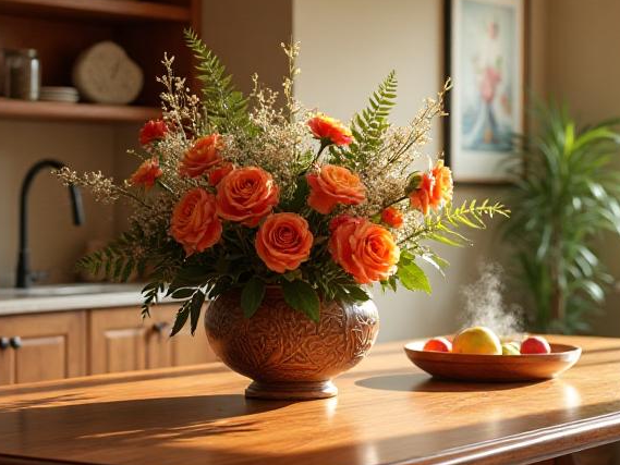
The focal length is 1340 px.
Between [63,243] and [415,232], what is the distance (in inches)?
109

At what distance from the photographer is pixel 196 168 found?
235cm

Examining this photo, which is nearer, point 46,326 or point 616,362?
point 616,362

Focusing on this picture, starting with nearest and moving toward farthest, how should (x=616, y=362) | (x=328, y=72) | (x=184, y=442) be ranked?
(x=184, y=442) < (x=616, y=362) < (x=328, y=72)

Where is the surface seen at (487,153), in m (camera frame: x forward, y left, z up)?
(5.70, -0.76, 0.34)

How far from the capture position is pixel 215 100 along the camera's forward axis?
8.22ft

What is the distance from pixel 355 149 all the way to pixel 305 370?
41cm

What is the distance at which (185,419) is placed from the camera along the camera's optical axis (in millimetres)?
2197

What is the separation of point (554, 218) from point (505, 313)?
1.53ft

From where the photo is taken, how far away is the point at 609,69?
5961mm

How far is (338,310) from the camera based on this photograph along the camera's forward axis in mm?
2399

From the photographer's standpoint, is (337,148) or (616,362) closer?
(337,148)

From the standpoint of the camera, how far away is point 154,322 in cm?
442

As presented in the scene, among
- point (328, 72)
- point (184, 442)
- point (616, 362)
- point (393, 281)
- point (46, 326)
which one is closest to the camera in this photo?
point (184, 442)

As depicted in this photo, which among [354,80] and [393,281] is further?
[354,80]

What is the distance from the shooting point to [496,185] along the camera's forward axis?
5803 millimetres

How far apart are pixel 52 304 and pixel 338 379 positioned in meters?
1.58

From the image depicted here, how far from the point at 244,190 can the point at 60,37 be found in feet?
9.37

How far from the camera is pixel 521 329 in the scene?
5745mm

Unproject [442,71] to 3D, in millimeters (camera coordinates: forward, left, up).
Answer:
(5457, -541, 657)

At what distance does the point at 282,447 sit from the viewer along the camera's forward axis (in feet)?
6.26

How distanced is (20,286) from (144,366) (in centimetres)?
56

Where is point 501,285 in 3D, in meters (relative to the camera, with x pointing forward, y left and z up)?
(5.79, -0.83, -0.23)
